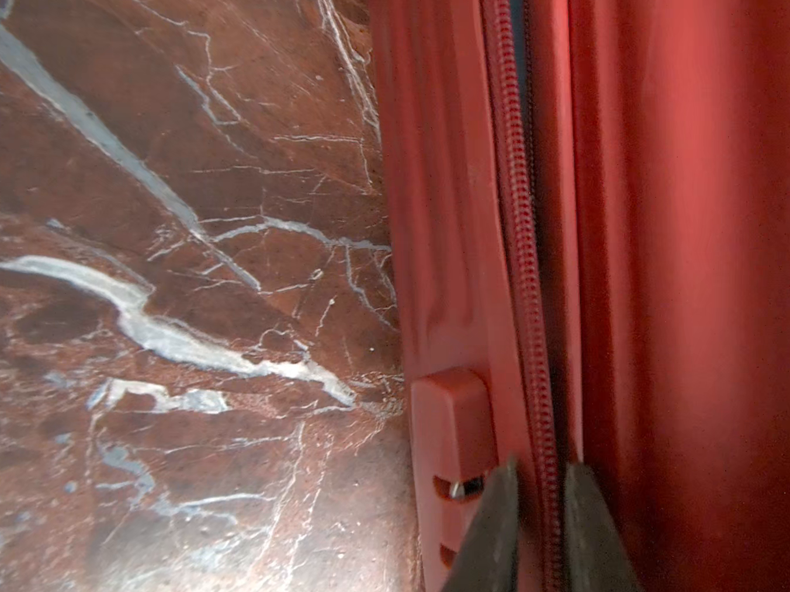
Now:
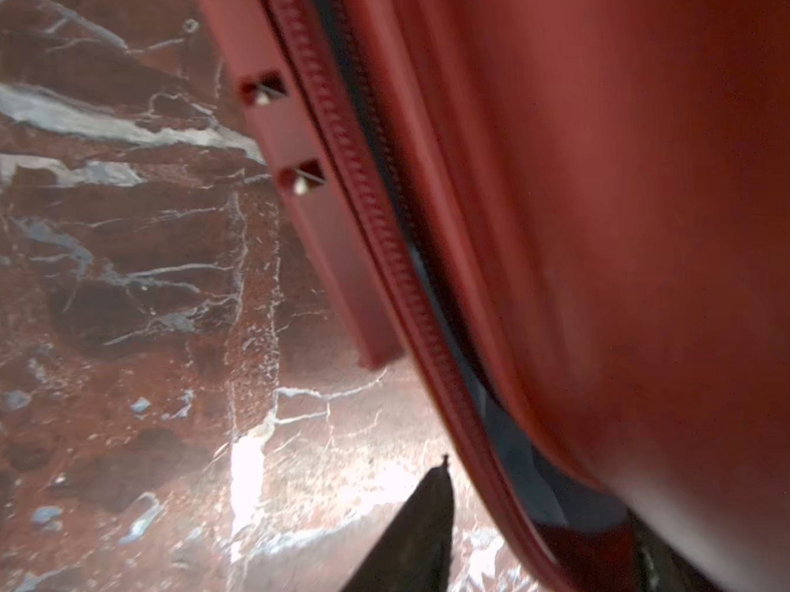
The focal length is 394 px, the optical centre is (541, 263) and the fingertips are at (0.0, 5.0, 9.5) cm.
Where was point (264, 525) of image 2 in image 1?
out of view
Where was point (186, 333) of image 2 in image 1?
[208, 569]
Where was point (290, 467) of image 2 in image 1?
out of view
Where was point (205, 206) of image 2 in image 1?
[272, 435]
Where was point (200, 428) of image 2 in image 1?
out of view
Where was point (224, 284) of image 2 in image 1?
[262, 515]
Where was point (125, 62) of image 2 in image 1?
[253, 302]
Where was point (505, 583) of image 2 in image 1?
out of view
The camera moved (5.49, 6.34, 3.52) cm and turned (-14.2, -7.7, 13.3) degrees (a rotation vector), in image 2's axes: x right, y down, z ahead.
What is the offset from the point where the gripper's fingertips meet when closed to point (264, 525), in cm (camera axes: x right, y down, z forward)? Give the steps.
Match in image 1: out of view, so can't triangulate
Depth ≈ 15.7 cm
Right of the camera ≈ -11.1 cm
Down from the camera ≈ 9.8 cm
Offset = (right, down, depth) − fingertips = (-11.1, 9.8, 15.7) − (0.0, 5.0, 9.5) = (-11.1, 4.8, 6.2) cm
Between the fingers? no
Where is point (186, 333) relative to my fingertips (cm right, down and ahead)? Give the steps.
Match in image 1: (208, 569)
Lens distortion: small
Corrected for the turn = (208, 569) rotated by (14.2, 7.7, -13.3) degrees = (379, 465)
Disparity in x = 379 − 186 = 193 px
Pixels from centre = 379 − 541 = -162 px
Depth = (focal length × move right − pixels from centre × move ahead) / disparity = (394 × 5.49 − (-162) × 3.52) / 193 = (2163.06 − (-570.24)) / 193 = 2733.3 / 193 = 14.2 cm
Right of the camera ≈ -12.9 cm
Down from the camera ≈ 2.3 cm
Offset = (right, down, depth) − fingertips = (-12.9, 2.3, 14.2) − (0.0, 5.0, 9.5) = (-12.9, -2.7, 4.7) cm
Between the fingers? no
